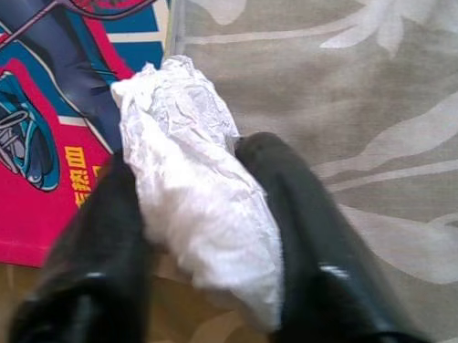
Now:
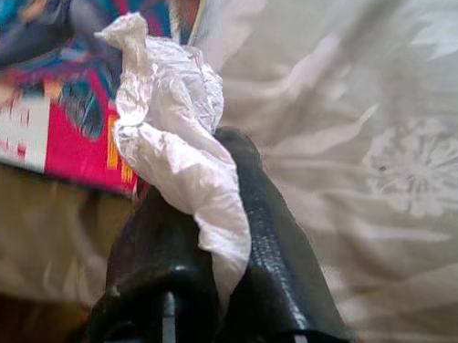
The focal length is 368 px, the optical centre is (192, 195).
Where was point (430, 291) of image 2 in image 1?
out of view
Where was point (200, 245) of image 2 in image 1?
moved
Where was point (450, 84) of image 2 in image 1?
out of view
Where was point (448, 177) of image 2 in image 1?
out of view
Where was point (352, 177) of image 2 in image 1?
out of view
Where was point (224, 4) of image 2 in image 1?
out of view
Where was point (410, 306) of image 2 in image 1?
out of view
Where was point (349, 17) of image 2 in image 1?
out of view
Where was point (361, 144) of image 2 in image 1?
out of view
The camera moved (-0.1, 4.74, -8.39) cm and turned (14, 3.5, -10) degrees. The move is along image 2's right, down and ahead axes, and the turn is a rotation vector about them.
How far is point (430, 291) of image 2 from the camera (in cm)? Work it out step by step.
Match in image 1: out of view, so can't triangulate
Depth ≈ 18.0 cm
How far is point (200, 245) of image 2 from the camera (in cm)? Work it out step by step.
Match in image 1: it moved, so can't triangulate
Depth ≈ 5.8 cm
